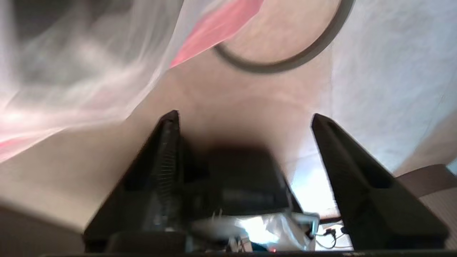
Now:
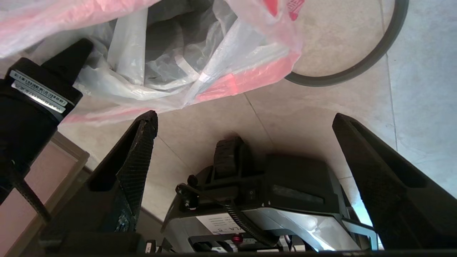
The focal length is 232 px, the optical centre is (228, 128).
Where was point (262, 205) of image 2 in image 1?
[214, 213]
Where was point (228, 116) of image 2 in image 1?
[162, 108]
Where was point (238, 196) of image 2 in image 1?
[183, 207]
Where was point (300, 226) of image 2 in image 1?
[252, 227]
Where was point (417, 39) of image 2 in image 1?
[359, 28]
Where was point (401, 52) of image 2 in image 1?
[345, 40]
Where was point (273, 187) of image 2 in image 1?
[223, 191]
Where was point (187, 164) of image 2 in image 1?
[112, 165]
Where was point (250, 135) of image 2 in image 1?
[189, 129]
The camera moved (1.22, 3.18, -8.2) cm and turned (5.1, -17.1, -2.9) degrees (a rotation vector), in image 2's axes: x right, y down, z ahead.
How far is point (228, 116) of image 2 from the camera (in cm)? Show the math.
Match in image 1: (162, 108)
Lens distortion: small
With the camera's turn undone = (162, 108) rotated by (-5.1, 17.1, 2.9) degrees = (234, 128)
Shift in y = 128 − 116 = 12 px
Pixels from centre = 128 − 128 = 0 px
Depth = (focal length × move down − pixels from centre × move ahead) / shift = (232 × 3.18 − 0 × (-8.2)) / 12 = (737.76 − 0) / 12 = 737.76 / 12 = 61.5 cm
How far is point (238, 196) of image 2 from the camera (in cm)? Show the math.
Match in image 1: (183, 207)
Lens distortion: small
With the camera's turn undone = (183, 207) rotated by (-5.1, 17.1, 2.9) degrees = (248, 229)
Shift in y = 229 − 196 = 33 px
Pixels from centre = 229 − 128 = 101 px
Depth = (focal length × move down − pixels from centre × move ahead) / shift = (232 × 3.18 − 101 × (-8.2)) / 33 = (737.76 − (-828.2)) / 33 = 1565.96 / 33 = 47.5 cm
